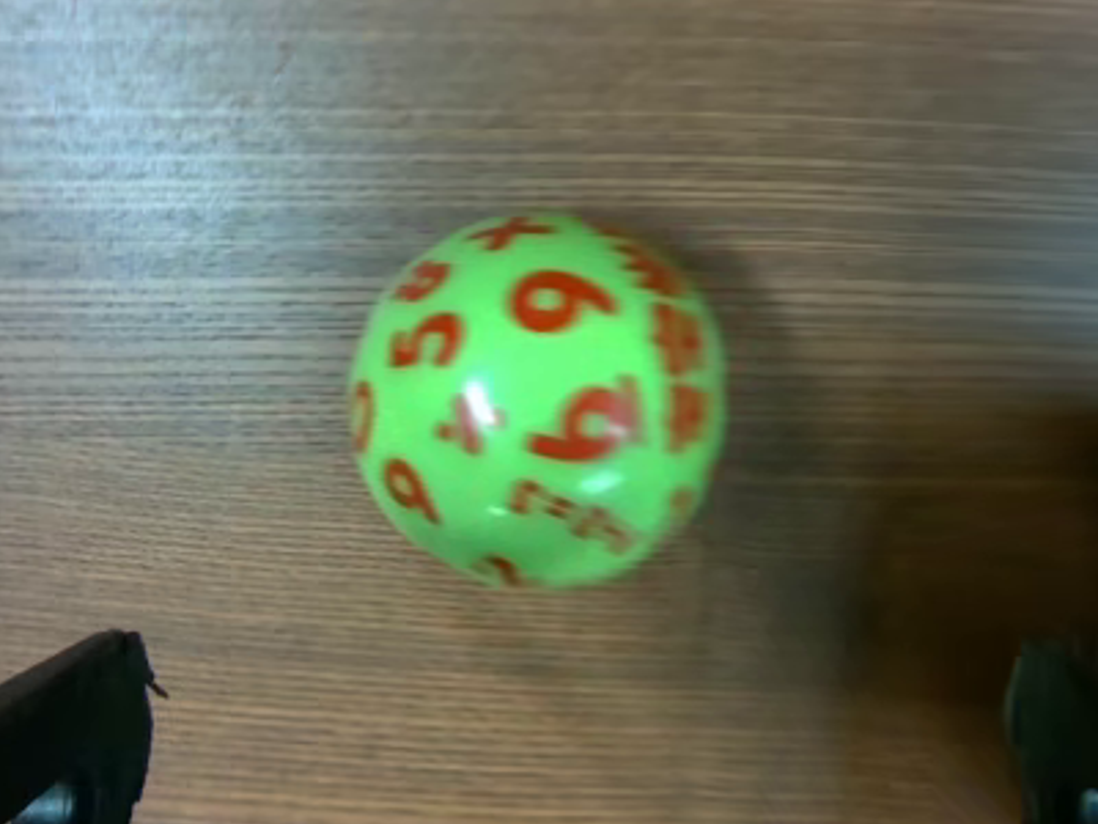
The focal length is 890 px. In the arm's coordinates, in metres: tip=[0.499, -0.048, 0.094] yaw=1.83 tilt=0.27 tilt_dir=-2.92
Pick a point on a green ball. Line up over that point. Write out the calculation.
Green ball: pixel (542, 363)
Spot straight below the gripper: (574, 536)
Gap right in the picture ~ -0.005 m
Gap up in the picture ~ 0.026 m
Picture right, in the arm's axes = (cos(yaw), sin(yaw)) = (cos(1.83), sin(1.83)) = (-0.256, 0.967)
Picture up, in the arm's axes = (-sin(yaw), cos(yaw)) = (-0.967, -0.256)
Move = gap right * picture right + gap up * picture up = -0.005 * (-0.256, 0.967) + 0.026 * (-0.967, -0.256) = (-0.024, -0.011) m
Goal = tip + move = (0.499, -0.048) + (-0.024, -0.011) = (0.475, -0.059) m
Distance to move = sqrt((-0.024)**2 + (-0.011)**2) = 0.026 m
Lined up to begin with (within 0.02 m)? 0.026 >= 0.02, so no
